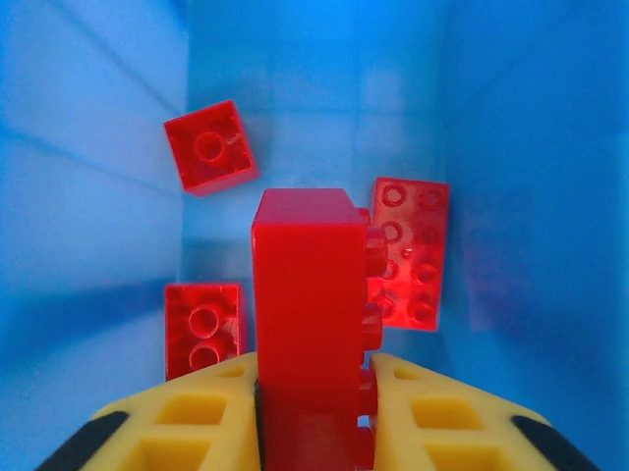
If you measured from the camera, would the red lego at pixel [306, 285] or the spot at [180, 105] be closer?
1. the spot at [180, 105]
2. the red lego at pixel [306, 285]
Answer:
2
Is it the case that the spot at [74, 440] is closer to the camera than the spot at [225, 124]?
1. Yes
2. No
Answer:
1
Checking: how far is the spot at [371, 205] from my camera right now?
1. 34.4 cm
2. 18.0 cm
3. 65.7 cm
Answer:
2
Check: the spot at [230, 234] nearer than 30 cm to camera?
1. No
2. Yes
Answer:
2
